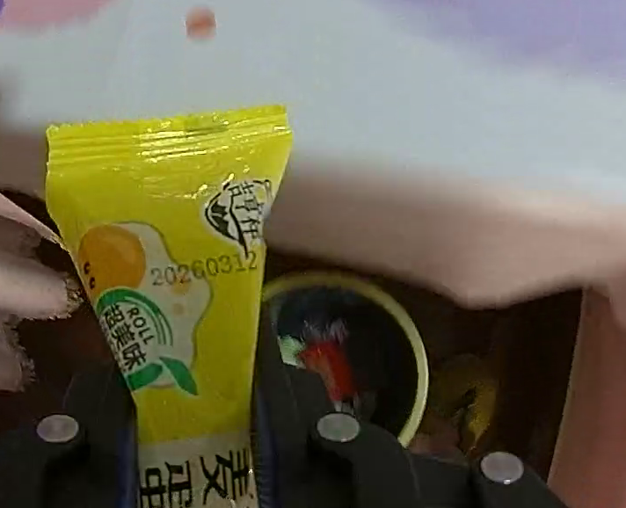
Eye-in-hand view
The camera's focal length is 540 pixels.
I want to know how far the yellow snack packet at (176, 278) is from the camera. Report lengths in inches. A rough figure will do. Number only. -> 4
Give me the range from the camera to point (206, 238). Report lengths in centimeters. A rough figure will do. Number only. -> 9
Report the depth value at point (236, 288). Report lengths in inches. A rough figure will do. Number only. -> 4
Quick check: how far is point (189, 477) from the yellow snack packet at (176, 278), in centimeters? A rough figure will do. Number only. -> 4
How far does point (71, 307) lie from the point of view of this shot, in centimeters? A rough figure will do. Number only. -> 83
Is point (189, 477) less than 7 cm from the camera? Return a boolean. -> false
